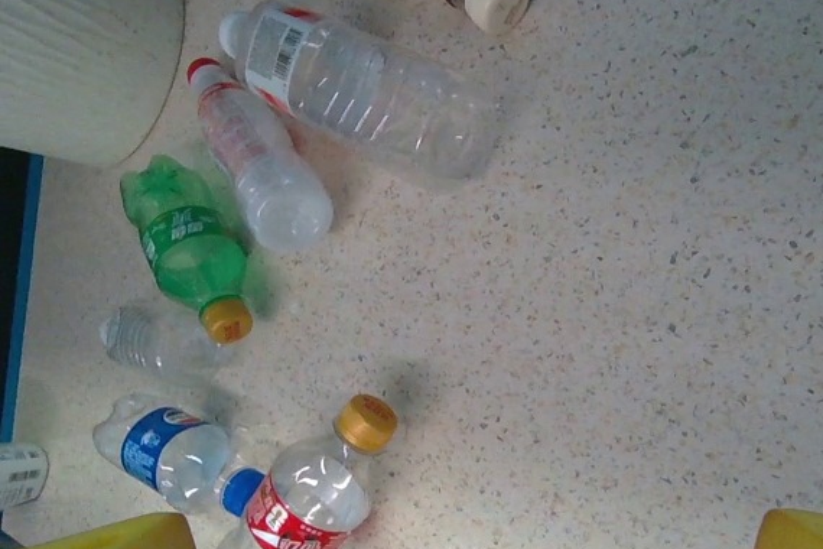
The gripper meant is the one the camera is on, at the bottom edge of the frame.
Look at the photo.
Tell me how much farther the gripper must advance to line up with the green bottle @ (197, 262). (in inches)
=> 11.5 in
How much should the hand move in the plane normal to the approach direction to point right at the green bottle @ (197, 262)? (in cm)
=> Left: 18.3 cm, down: 5.3 cm
